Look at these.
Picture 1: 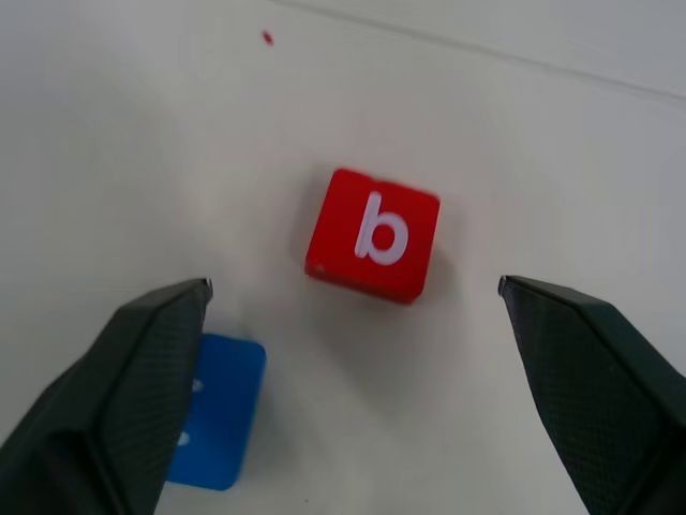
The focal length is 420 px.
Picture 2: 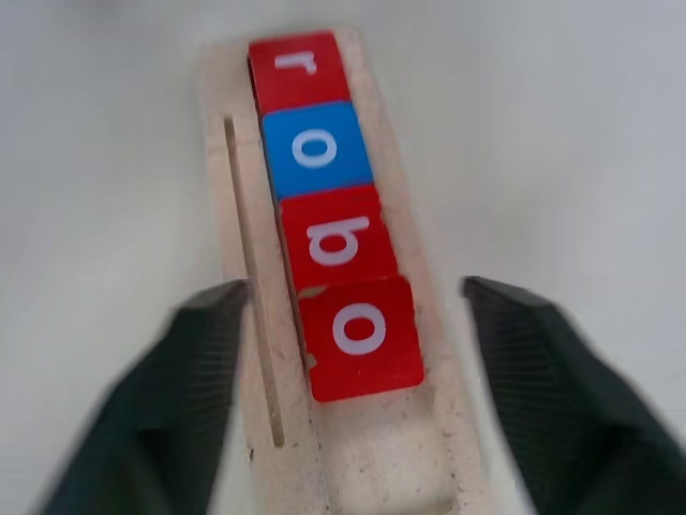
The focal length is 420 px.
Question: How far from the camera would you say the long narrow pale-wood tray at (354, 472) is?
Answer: 103 mm

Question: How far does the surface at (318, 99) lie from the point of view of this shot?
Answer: 131 mm

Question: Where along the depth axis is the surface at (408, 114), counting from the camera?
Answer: 150 mm

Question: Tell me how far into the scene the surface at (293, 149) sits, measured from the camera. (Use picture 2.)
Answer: 124 mm

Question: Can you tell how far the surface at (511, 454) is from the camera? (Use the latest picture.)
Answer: 79 mm

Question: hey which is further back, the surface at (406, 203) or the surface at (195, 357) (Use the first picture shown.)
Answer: the surface at (406, 203)

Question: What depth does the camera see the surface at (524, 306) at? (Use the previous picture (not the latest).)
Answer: 92 mm

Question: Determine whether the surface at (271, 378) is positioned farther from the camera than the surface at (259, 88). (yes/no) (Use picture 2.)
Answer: no

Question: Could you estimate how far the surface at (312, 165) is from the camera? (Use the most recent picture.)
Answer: 122 mm

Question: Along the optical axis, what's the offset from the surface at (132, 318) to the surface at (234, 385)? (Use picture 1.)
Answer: 25 mm

